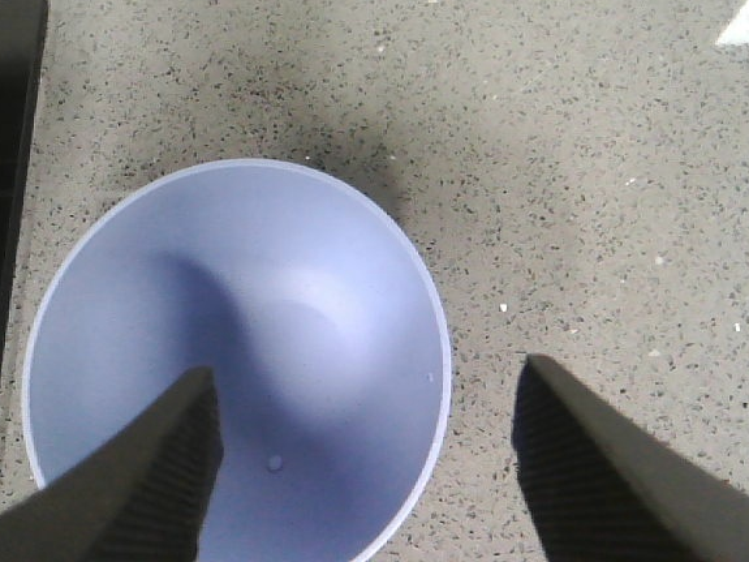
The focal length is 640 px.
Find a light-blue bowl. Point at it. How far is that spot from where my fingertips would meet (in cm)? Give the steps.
Where the fingertips would meet: pixel (374, 408), depth: about 11.7 cm
Light-blue bowl: pixel (259, 271), depth: about 29.6 cm
Ahead = object depth - fingertip depth = 29.6 - 11.7 = 17.9 cm
Right of the fingertips: about -5.2 cm
Down from the fingertips: about -1.5 cm
Total distance = sqrt(ahead^2 + right^2 + down^2) = sqrt(17.9^2 + (-5.2)^2 + (-1.5)^2) = 18.7 cm
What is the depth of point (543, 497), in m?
0.10
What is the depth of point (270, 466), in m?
0.26
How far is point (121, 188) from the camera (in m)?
0.32
